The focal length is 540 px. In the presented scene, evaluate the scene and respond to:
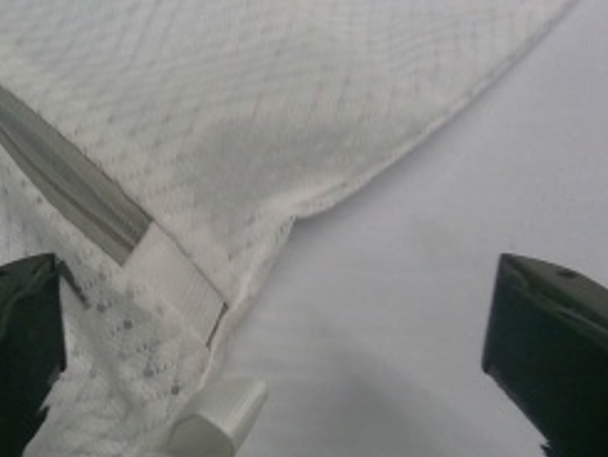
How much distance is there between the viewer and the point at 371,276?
0.492 ft

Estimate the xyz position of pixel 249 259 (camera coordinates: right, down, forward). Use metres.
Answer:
(-0.013, 0.007, 0.128)

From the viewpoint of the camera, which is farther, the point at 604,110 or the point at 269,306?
the point at 604,110

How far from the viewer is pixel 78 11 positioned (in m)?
0.160

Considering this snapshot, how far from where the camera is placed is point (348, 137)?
0.156m

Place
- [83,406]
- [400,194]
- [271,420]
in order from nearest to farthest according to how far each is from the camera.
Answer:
1. [83,406]
2. [271,420]
3. [400,194]

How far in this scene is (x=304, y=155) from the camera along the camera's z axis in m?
0.150

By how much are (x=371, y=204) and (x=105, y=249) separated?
7.7 centimetres

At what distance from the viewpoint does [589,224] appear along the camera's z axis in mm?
169

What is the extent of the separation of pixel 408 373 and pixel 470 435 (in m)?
0.020

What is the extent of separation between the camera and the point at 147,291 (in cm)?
11.3

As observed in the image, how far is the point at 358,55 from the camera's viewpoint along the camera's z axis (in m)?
0.172

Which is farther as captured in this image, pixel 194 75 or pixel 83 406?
pixel 194 75

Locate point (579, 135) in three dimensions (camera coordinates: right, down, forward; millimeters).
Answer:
(85, -29, 183)

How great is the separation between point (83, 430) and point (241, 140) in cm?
8.2

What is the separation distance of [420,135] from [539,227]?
1.69 inches

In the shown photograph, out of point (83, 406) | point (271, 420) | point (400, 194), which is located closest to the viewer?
point (83, 406)

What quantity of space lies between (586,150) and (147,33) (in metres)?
0.140

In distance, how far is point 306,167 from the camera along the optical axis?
150 millimetres

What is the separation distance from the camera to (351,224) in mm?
155

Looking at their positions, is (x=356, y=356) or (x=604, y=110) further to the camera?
(x=604, y=110)

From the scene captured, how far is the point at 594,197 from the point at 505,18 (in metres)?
0.069

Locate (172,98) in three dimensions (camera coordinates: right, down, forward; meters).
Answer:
(-0.037, -0.036, 0.147)
